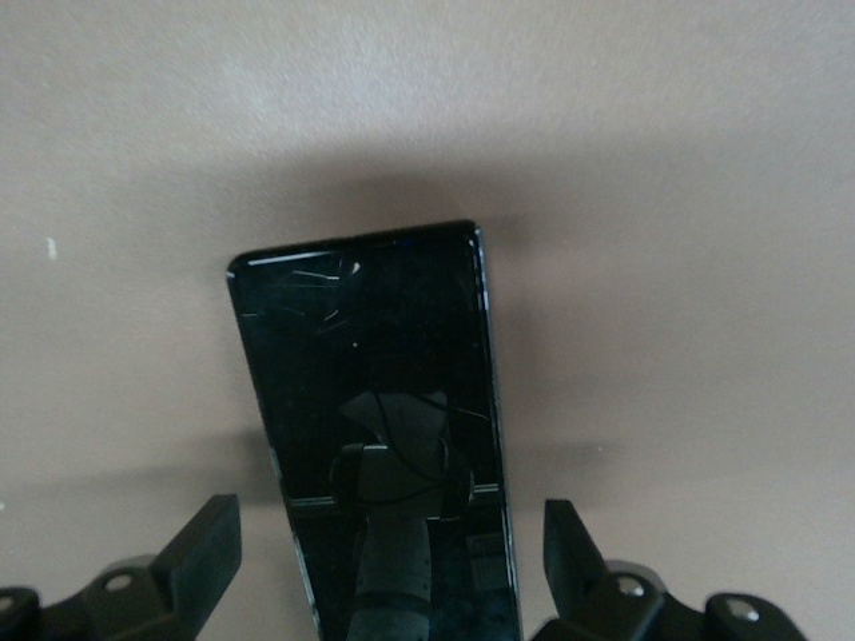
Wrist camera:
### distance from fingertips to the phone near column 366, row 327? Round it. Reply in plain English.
6 centimetres in a straight line.

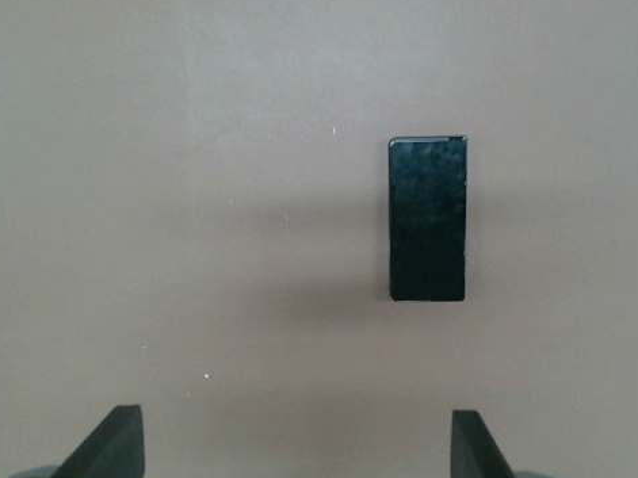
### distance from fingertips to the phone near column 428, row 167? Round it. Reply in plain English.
35 centimetres in a straight line.

